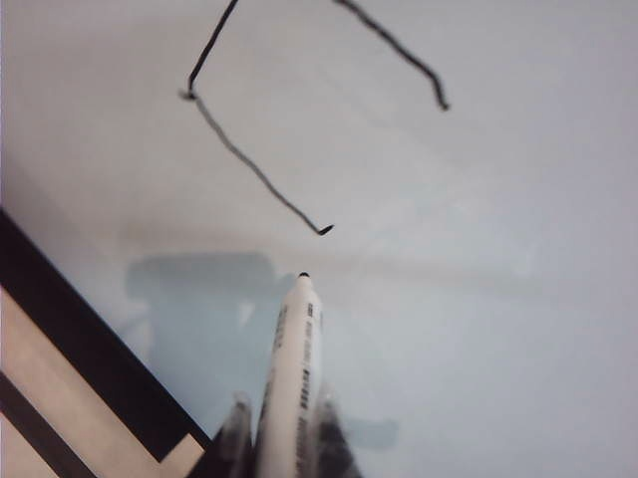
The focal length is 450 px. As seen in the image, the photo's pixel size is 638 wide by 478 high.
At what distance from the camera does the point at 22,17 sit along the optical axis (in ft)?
0.817

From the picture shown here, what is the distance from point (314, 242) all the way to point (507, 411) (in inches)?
4.20

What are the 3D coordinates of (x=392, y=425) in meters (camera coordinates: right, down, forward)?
(0.033, 0.092, 0.223)

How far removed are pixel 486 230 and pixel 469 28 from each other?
0.218ft

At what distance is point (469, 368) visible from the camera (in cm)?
18.7

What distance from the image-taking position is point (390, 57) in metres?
0.155

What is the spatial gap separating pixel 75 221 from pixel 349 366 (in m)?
0.212

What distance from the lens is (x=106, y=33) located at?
0.220 metres

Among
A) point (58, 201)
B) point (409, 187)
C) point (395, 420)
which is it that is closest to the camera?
point (409, 187)

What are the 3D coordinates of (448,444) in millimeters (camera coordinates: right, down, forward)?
(57, 95, 209)

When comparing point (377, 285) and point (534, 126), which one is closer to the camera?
point (534, 126)

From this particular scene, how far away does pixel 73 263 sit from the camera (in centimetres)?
33.2

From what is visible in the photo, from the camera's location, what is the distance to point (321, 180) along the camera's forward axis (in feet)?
0.620

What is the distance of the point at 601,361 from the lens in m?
0.158

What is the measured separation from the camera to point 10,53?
0.881 ft

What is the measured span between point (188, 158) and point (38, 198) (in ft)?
0.538

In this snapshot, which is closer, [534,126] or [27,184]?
[534,126]
